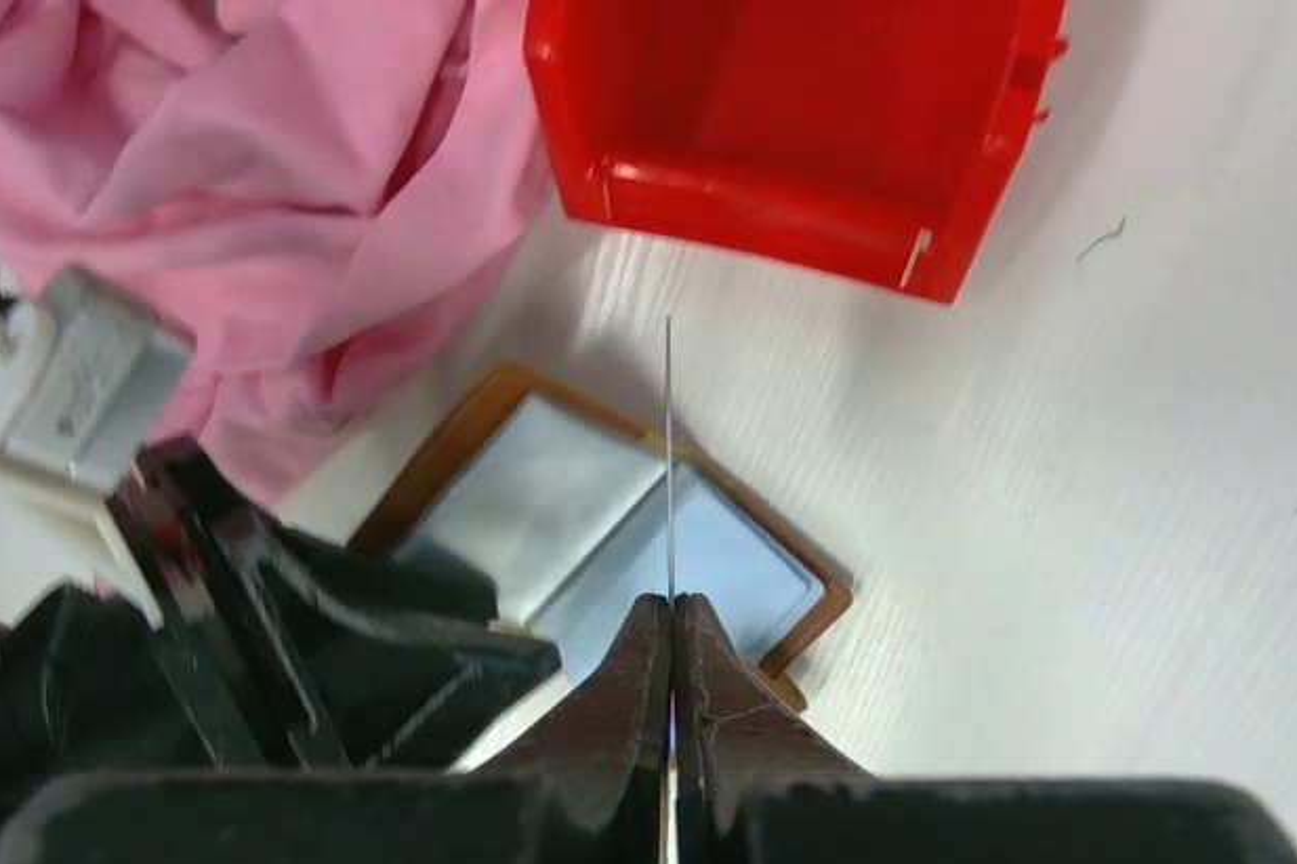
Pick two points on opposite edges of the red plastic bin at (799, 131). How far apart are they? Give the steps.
Physical span ≈ 12.1 cm
Edge pixels: (551, 151), (1020, 151)
Span in the image = 1020 - 551 = 469 px
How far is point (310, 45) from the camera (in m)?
0.26
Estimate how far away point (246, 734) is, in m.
0.22
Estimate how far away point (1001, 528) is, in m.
0.31
